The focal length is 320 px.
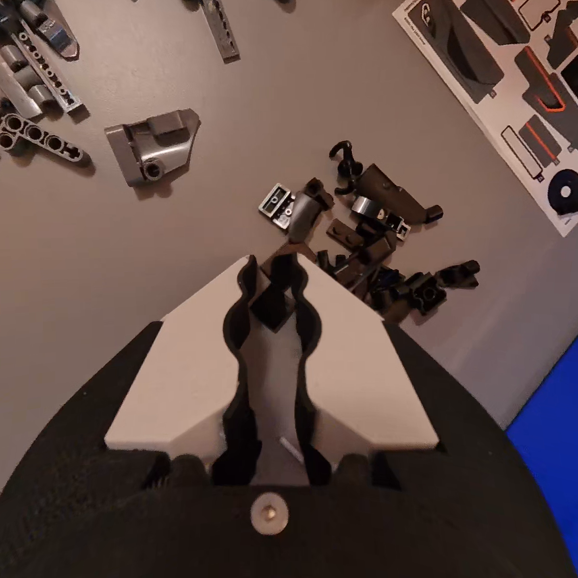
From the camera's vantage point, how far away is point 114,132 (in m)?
0.125

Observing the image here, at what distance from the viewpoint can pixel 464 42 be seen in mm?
170

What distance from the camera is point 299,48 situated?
0.505ft

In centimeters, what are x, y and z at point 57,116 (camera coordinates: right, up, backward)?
(-10.0, 7.4, -13.4)

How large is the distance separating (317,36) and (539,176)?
13.9 cm

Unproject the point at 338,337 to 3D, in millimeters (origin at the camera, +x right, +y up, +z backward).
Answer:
(13, -13, -89)

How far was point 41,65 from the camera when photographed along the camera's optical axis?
12.9 centimetres

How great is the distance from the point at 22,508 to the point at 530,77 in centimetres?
26.0

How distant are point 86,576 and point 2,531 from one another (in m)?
0.019

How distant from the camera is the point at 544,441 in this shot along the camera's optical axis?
16.8 cm

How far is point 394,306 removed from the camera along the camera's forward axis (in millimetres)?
166

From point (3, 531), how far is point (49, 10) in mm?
183

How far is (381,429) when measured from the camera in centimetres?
6.7

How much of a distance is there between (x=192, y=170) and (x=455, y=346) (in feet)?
0.533

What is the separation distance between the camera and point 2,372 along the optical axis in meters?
0.136

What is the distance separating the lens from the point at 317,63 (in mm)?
156

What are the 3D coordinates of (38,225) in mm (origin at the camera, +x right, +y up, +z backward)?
(-110, 28, -135)

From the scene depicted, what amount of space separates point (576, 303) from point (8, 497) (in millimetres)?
255
